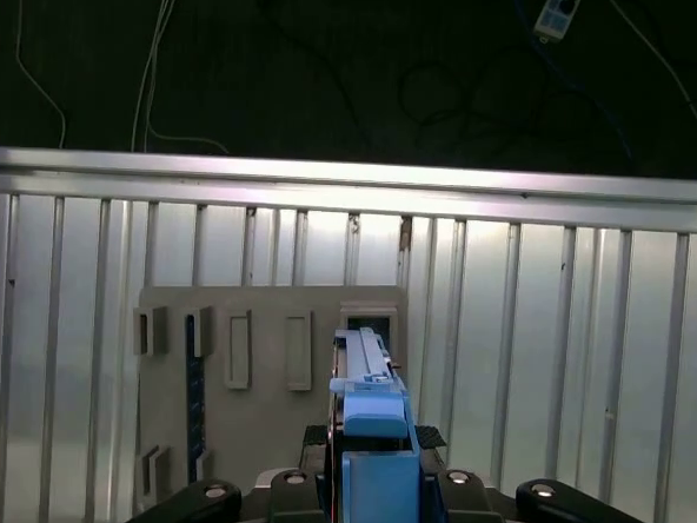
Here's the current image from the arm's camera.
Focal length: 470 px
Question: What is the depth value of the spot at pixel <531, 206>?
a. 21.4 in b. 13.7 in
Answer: b

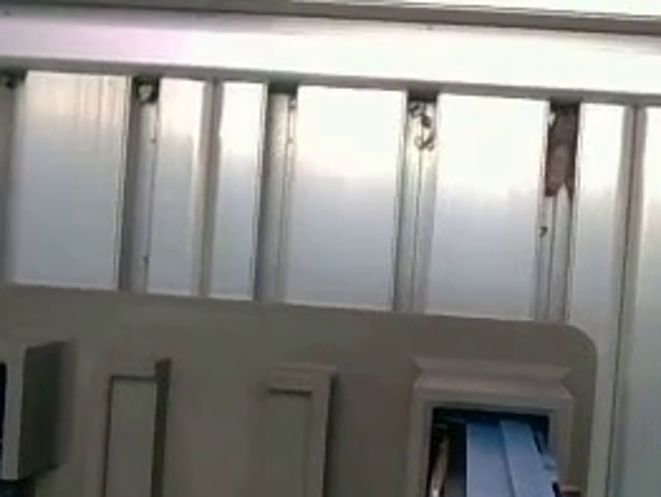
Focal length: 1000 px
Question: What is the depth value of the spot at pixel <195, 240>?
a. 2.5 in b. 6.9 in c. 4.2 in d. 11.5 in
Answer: d

